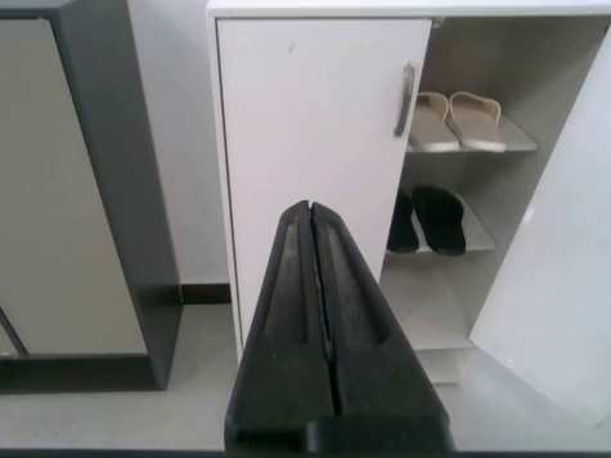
> Is the spot at pixel (435,295) or is the spot at pixel (513,67) the farther one from the camera?
I'd go with the spot at pixel (435,295).
> Do you think the spot at pixel (504,205) or the spot at pixel (164,242) is closer to the camera?
Pretty sure it's the spot at pixel (504,205).
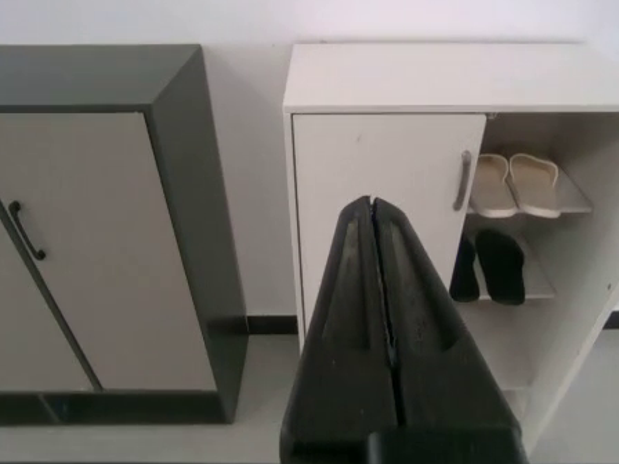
> Is the spot at pixel (210,46) or is the spot at pixel (249,249) the farther one from the camera?
I'd go with the spot at pixel (249,249).
> Do you think the spot at pixel (127,148) or the spot at pixel (456,55) is closer to the camera?
Pretty sure it's the spot at pixel (127,148).
